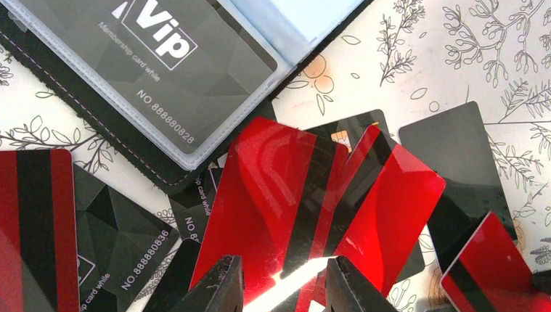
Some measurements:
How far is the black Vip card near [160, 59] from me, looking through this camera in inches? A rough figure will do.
Seen from the camera, the black Vip card near [160, 59] lies at a depth of 5 inches.
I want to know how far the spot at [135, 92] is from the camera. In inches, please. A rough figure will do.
The estimated depth of the spot at [135, 92] from the camera is 5 inches.
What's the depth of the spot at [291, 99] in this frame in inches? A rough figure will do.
The camera is separated from the spot at [291, 99] by 6 inches.
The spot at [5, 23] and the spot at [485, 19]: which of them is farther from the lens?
Seen from the camera, of the spot at [5, 23] and the spot at [485, 19] the further one is the spot at [485, 19].
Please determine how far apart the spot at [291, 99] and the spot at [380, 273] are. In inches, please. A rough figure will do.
The spot at [291, 99] and the spot at [380, 273] are 4 inches apart.
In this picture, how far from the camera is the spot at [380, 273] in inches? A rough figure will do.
From where the picture was taken, the spot at [380, 273] is about 6 inches away.
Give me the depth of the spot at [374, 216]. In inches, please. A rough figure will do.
The camera depth at the spot at [374, 216] is 6 inches.
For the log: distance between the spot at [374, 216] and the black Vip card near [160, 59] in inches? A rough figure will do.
The vector from the spot at [374, 216] to the black Vip card near [160, 59] has a length of 5 inches.
